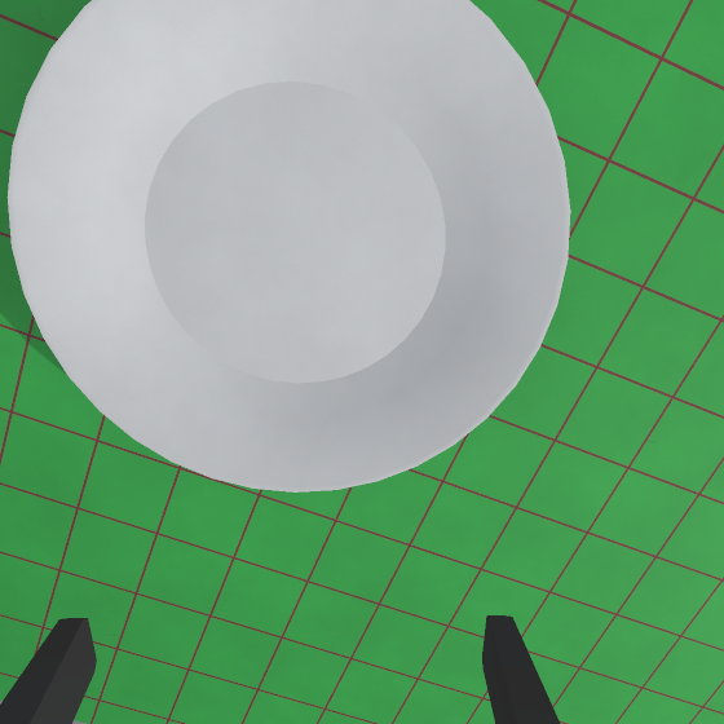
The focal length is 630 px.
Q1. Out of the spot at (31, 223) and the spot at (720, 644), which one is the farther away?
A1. The spot at (720, 644)

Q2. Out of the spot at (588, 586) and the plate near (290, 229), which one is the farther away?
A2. The spot at (588, 586)

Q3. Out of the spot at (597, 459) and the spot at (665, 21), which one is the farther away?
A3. The spot at (597, 459)

